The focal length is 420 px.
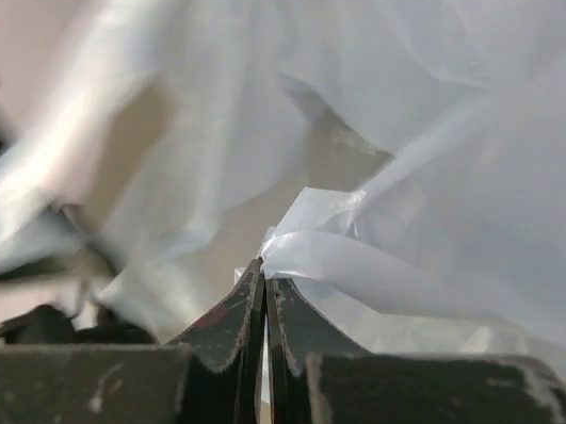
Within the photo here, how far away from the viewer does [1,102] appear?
0.57m

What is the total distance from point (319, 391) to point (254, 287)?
0.08 m

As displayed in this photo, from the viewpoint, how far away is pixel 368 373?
0.107 feet

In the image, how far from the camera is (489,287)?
0.867ft

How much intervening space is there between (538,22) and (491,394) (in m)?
0.30

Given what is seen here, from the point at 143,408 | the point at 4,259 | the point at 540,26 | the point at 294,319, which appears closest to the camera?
the point at 143,408

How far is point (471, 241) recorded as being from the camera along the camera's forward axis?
27.3 centimetres

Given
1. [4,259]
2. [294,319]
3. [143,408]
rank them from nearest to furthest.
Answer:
1. [143,408]
2. [294,319]
3. [4,259]

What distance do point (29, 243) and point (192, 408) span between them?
0.21 m

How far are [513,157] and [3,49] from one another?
2.014 ft

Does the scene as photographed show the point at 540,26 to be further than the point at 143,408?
Yes

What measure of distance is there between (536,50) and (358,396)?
0.994 feet

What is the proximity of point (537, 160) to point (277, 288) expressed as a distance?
227 millimetres

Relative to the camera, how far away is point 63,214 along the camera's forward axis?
197 millimetres

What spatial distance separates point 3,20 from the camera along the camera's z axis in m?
0.53

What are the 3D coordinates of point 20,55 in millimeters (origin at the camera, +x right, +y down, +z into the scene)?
(-357, -213, 557)

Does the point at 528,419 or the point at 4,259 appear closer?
the point at 528,419

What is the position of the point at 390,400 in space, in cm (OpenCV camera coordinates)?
(0.8, 1.4, 3.1)

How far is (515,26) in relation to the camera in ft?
0.88

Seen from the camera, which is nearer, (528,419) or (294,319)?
(528,419)

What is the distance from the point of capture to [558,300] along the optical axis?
0.812 ft

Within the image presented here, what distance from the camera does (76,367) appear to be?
0.03 metres

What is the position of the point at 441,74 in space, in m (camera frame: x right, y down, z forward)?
(0.111, -0.096, 0.290)
